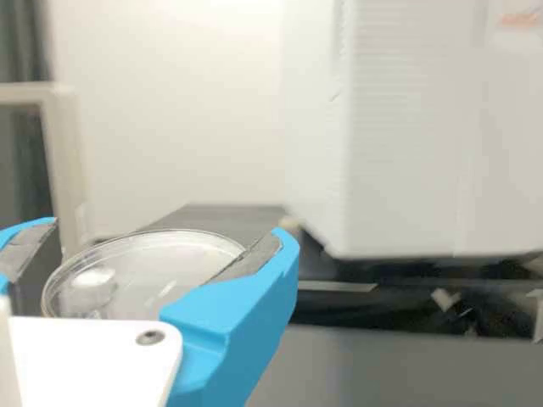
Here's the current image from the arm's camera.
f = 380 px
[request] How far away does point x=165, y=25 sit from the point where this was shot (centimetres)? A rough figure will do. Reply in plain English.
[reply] The depth at point x=165, y=25 is 106 centimeters.
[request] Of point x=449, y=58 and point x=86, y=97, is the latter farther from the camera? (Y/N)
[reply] Y
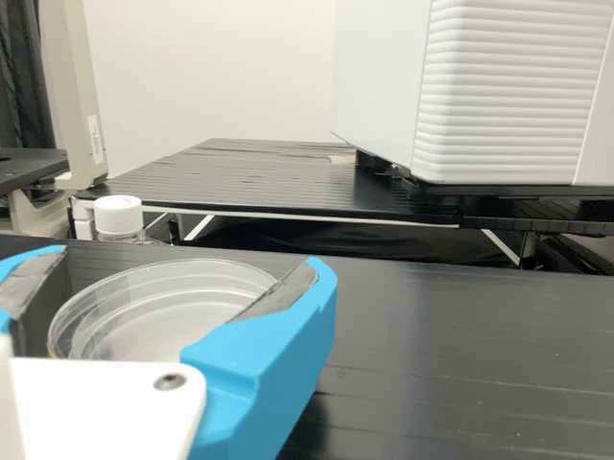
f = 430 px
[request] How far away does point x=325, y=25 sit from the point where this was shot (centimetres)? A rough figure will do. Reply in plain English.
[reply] The depth at point x=325, y=25 is 100 centimeters.
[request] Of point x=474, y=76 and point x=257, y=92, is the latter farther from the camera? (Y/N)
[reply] Y
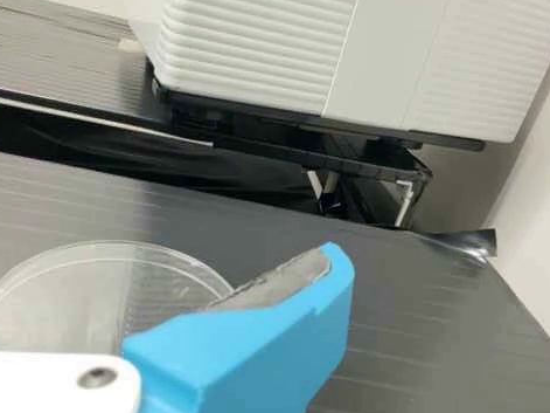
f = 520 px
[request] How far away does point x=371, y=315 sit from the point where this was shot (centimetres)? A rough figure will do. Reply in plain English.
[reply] The depth at point x=371, y=315 is 25 centimeters.
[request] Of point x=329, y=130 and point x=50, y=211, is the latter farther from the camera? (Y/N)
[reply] N
